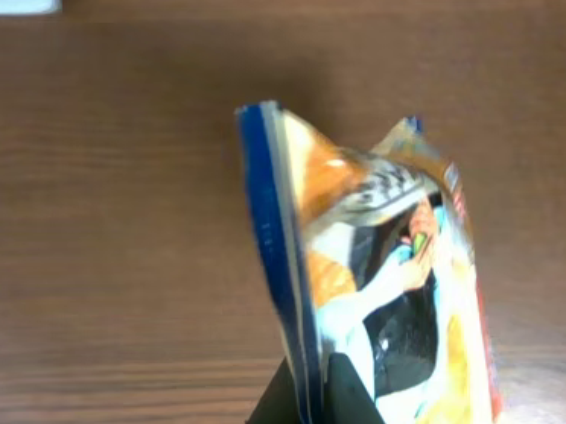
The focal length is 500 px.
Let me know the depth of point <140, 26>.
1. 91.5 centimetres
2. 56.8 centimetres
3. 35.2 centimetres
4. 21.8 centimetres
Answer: 3
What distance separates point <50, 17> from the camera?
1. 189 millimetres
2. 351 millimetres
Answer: 2
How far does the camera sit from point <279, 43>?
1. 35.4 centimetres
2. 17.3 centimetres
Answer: 1
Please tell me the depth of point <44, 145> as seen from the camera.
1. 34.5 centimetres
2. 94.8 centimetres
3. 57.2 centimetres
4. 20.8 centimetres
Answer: 1
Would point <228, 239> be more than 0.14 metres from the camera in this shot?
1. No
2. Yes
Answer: 2
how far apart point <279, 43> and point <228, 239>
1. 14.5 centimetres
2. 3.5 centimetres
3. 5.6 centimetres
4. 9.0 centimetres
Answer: 1
